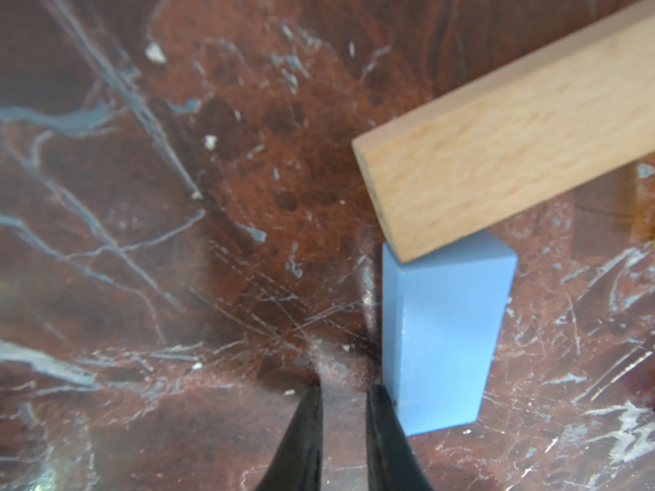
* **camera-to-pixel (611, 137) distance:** 50 millimeters.
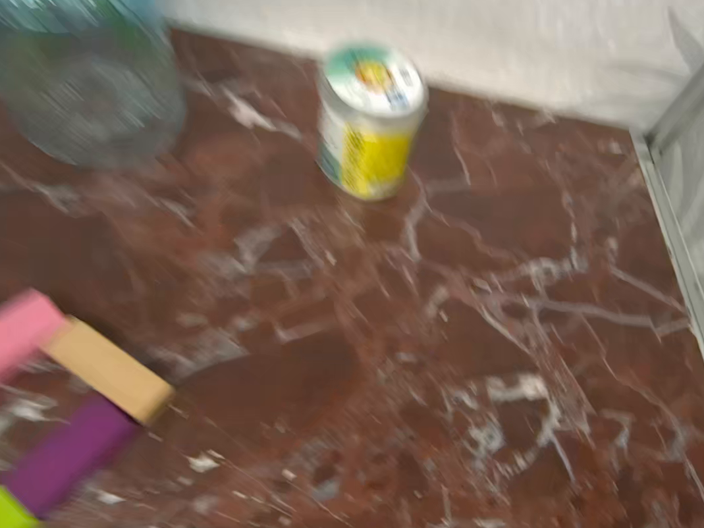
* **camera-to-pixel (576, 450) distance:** 311 millimeters.
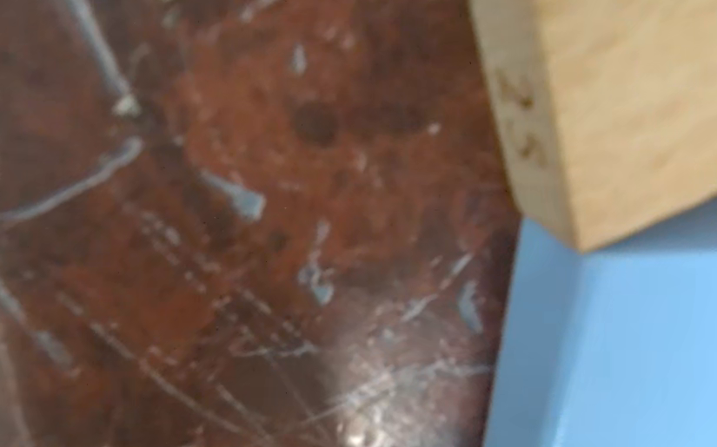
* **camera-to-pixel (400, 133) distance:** 68 millimeters.
